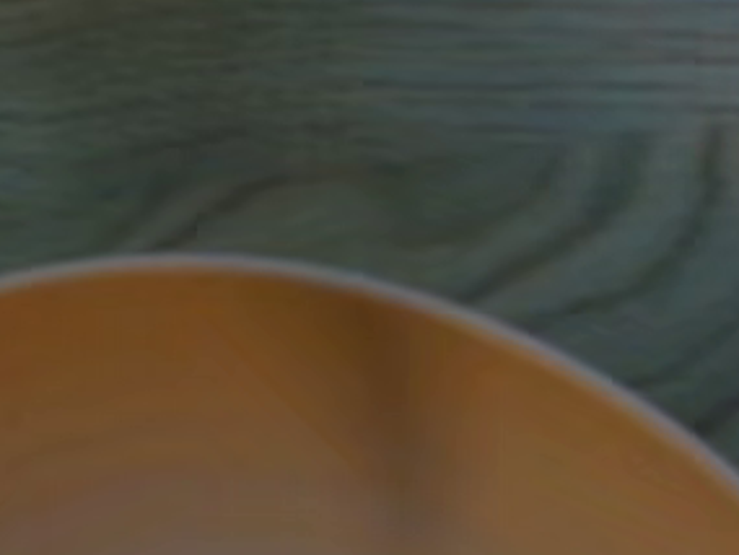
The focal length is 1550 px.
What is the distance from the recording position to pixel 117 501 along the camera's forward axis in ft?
0.718

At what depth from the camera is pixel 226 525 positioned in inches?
8.42

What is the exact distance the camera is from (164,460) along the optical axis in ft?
0.711

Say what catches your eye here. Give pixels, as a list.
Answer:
- bench (574, 14)

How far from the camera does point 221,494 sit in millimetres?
214

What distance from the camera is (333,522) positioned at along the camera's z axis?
20.8 centimetres
